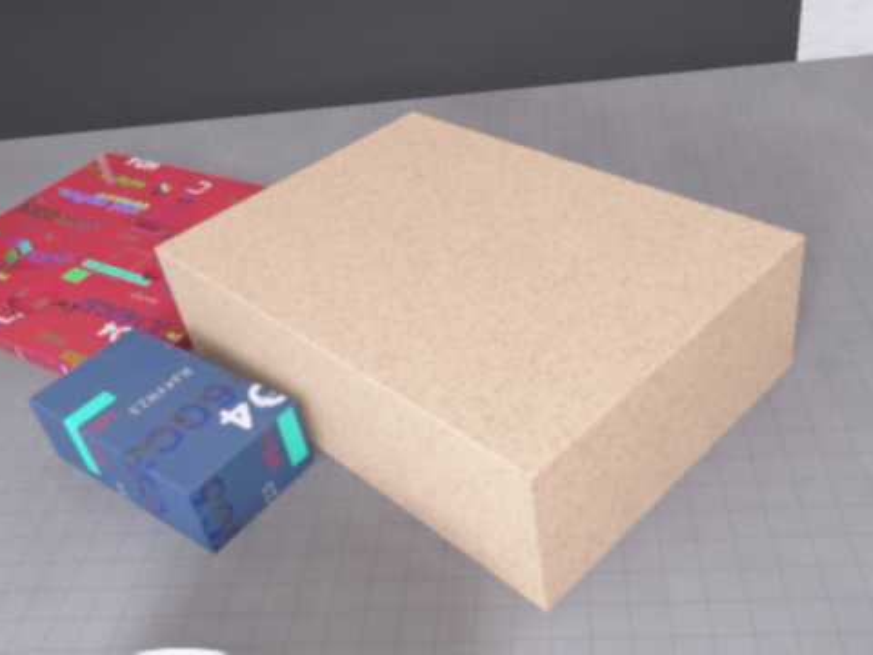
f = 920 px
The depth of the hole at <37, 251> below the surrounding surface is 0.6 centimetres.
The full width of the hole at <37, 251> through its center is 3.5 centimetres.
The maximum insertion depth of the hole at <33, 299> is 0.5 centimetres.
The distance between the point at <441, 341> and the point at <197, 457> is 9.3 centimetres.
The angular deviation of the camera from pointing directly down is 53°.
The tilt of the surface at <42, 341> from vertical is 90°.
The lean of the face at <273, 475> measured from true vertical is 0°.
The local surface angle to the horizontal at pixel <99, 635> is 0°.
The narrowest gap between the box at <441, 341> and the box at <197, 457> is 0.6 centimetres.
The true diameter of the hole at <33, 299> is 2.8 centimetres.
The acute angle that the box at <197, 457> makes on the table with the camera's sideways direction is 38°.
